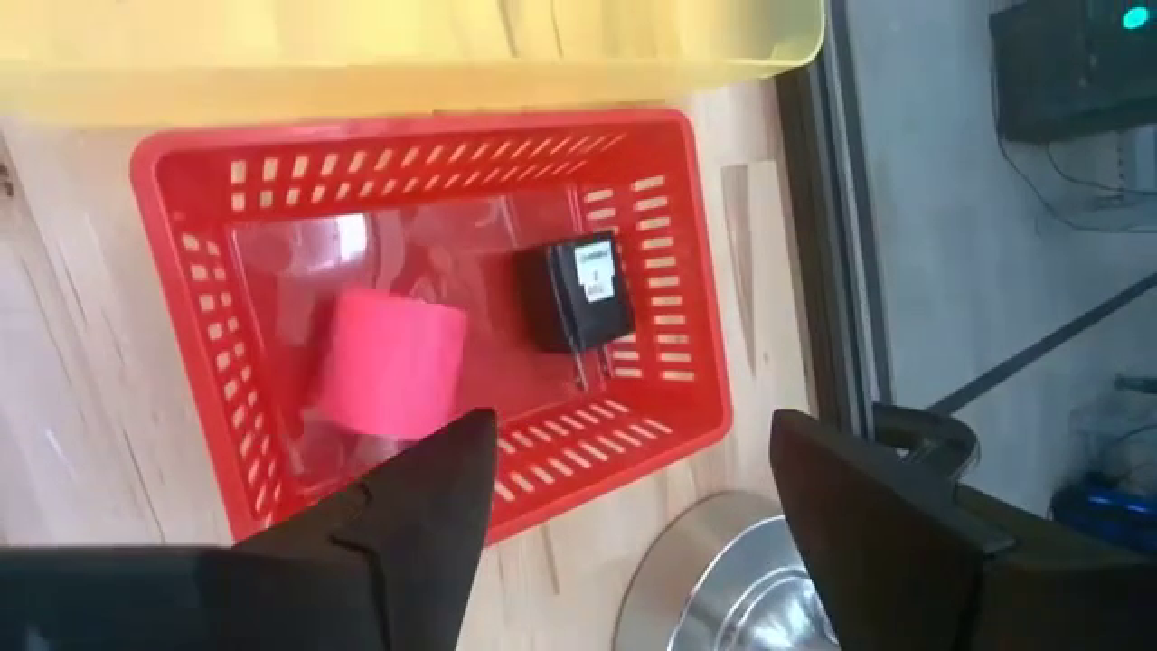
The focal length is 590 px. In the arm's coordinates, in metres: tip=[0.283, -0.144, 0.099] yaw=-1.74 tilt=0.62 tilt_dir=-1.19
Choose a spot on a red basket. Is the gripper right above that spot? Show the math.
Red basket: at (696, 391)
Spot straight below the gripper: (471, 375)
Error right in the picture ≈ 0.080 m
Error up in the picture ≈ -0.010 m
Picture right, in the arm's axes = (cos(yaw), sin(yaw)) = (cos(-1.74), sin(-1.74)) = (-0.168, -0.986)
Picture up, in the arm's axes = (-sin(yaw), cos(yaw)) = (0.986, -0.168)
Move = error right × picture right + error up × picture up = 0.080 × (-0.168, -0.986) + (-0.010) × (0.986, -0.168) = (-0.023, -0.077) m
Target = tip + move = (0.283, -0.144) + (-0.023, -0.077) = (0.260, -0.221) m
Length of the move = √((-0.023)² + (-0.077)²) = 0.080 m
Lined up (within 0.02 m)? 0.080 ≥ 0.02, so no
